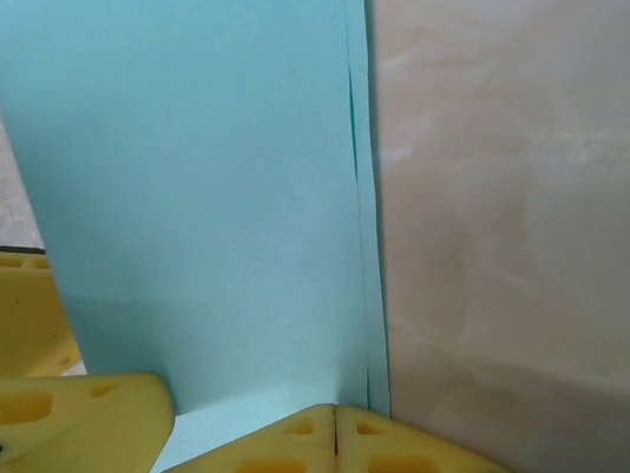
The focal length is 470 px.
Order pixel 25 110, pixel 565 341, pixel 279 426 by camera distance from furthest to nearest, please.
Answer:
pixel 25 110
pixel 279 426
pixel 565 341

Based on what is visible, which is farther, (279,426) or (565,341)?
(279,426)

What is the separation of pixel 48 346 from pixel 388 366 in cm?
12.4

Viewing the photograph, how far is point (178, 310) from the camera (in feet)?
0.335

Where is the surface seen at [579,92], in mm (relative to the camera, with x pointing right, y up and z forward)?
(29, 15, 49)

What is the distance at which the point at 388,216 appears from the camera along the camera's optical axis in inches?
2.85

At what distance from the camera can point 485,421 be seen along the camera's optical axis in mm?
67

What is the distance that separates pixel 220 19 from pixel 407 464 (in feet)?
0.254

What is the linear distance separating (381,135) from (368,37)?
14 millimetres

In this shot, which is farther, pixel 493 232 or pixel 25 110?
pixel 25 110

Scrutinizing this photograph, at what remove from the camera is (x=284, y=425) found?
79mm

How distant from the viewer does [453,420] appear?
0.072m

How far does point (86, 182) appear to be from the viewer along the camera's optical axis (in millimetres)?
102

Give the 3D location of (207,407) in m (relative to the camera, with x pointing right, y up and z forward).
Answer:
(-0.025, -0.040, 0.107)

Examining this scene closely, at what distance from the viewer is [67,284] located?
115mm

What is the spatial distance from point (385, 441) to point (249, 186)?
49 millimetres

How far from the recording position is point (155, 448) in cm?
10.2
